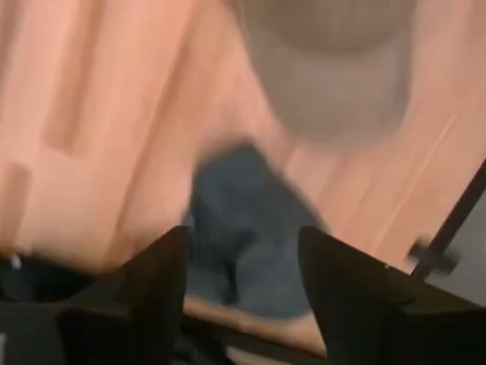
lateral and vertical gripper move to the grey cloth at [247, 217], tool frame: 22 mm to the right, 89 mm down
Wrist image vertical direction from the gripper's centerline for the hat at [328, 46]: up
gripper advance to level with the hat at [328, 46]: 234 mm
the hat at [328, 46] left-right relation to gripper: right
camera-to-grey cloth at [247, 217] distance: 334 mm
